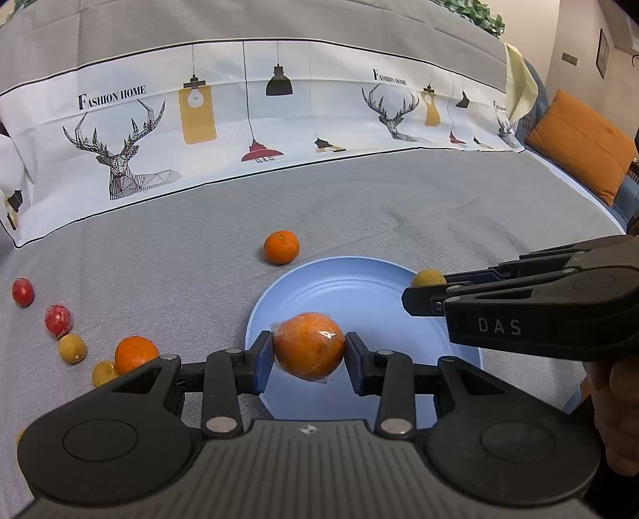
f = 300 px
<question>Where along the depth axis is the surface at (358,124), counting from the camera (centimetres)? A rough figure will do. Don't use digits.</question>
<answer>Sixty-three centimetres</answer>
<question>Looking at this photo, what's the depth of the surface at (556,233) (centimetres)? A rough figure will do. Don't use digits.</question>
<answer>Forty-five centimetres</answer>
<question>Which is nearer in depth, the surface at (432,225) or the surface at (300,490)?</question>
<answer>The surface at (300,490)</answer>
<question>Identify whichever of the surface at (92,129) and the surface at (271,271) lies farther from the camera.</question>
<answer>The surface at (92,129)</answer>
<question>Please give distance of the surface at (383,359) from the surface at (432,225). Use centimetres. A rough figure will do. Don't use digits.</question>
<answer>Thirty-five centimetres</answer>
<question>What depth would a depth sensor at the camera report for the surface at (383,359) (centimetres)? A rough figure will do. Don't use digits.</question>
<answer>Ten centimetres</answer>
